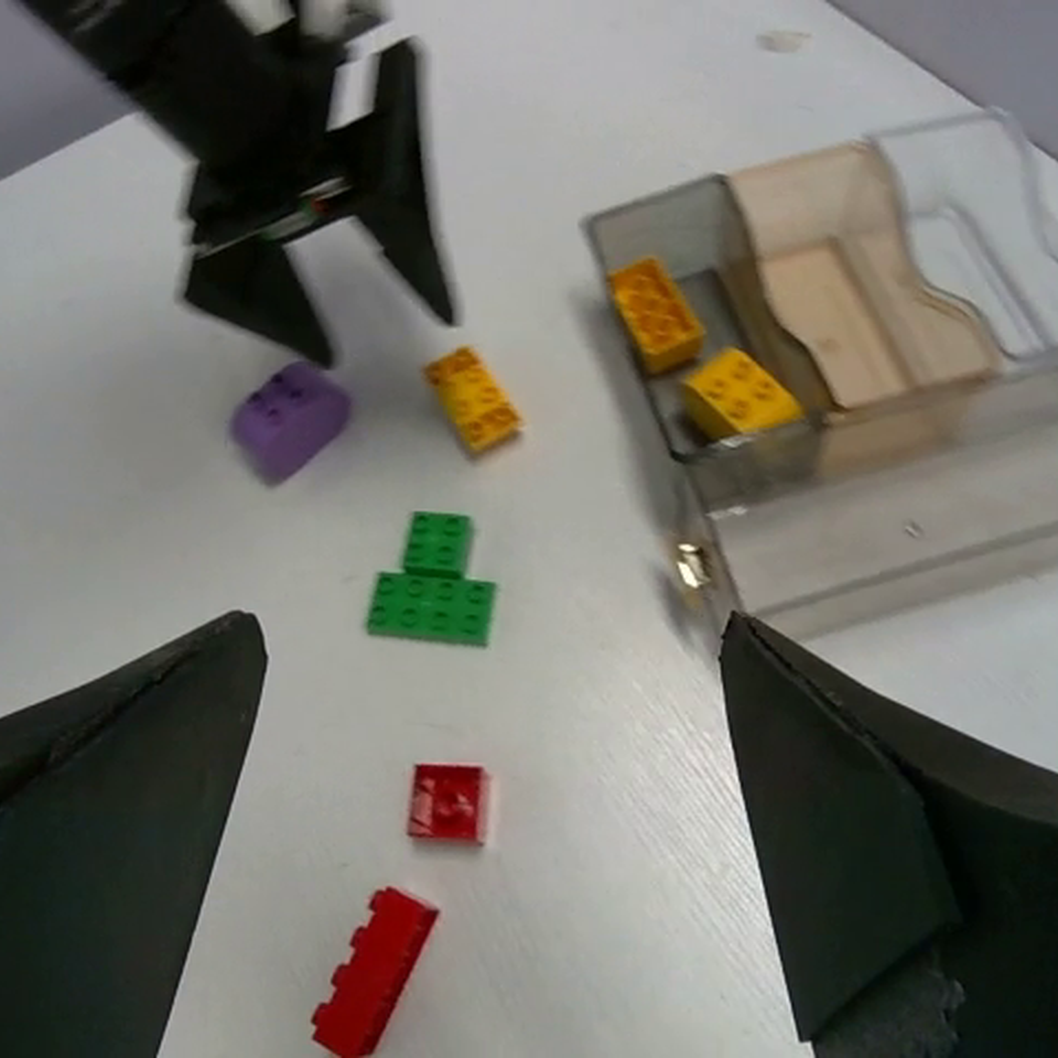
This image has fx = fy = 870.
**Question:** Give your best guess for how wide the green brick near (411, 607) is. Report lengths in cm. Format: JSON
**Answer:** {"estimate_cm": 3.1}

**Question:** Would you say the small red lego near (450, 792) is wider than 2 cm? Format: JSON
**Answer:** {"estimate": true}

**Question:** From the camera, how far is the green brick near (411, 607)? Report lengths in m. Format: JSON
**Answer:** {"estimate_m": 0.439}

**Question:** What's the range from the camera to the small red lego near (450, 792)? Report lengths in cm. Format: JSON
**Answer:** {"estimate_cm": 38.7}

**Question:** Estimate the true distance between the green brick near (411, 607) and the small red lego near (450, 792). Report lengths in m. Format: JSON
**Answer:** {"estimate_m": 0.098}

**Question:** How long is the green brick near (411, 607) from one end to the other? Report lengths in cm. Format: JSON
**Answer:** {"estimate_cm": 6.4}

